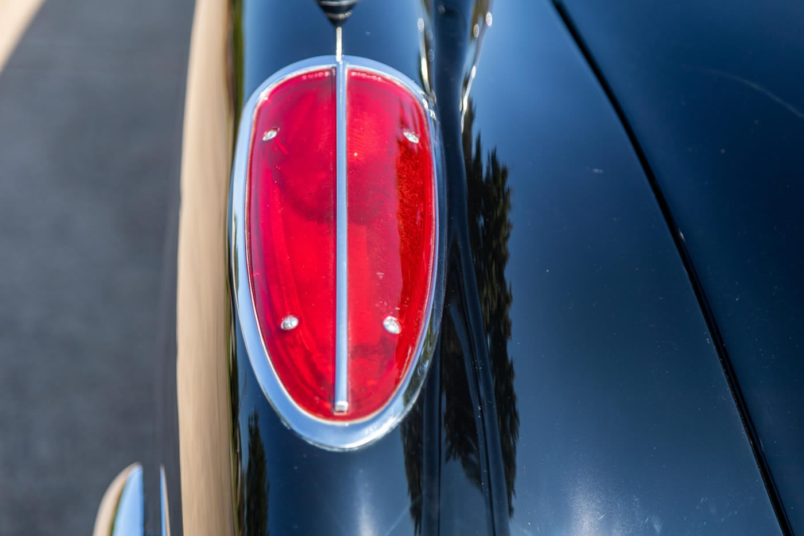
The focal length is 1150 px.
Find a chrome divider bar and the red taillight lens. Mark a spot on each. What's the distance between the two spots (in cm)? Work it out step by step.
Chrome divider bar: pixel (343, 240), depth ≈ 58.9 cm
Red taillight lens: pixel (314, 244), depth ≈ 59.7 cm
Gap in the image plane ≈ 1.5 cm
Depth gap = 59.7 − 58.9 = 0.8 cm
Distance = √(gap in the image plane² + depth gap²) = √(1.5² + 0.8²) = 1.7 cm
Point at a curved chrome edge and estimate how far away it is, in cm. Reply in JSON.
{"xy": [244, 300], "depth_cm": 59.5}
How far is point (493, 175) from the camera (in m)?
0.659
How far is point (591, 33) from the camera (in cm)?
70.7
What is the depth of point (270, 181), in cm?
62.2
